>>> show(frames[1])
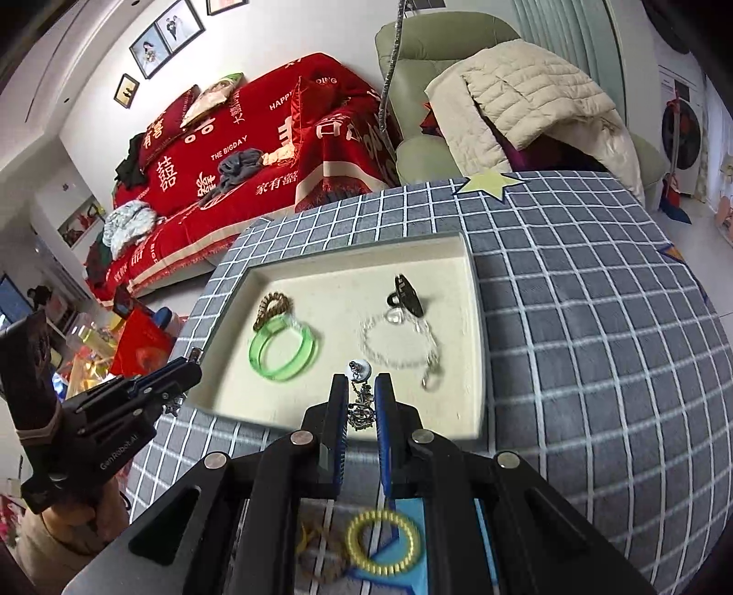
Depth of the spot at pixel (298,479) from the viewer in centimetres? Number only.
6.3

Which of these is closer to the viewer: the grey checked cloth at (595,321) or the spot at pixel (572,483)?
spot at pixel (572,483)

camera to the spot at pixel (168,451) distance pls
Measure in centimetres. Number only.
25.9

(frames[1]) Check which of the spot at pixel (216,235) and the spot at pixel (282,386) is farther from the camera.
spot at pixel (216,235)

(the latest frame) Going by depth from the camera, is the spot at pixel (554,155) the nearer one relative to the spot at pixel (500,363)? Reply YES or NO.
NO

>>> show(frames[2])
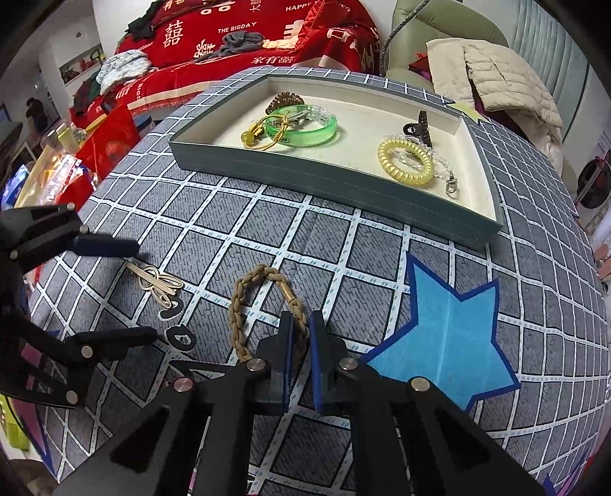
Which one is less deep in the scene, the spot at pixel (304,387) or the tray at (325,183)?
spot at pixel (304,387)

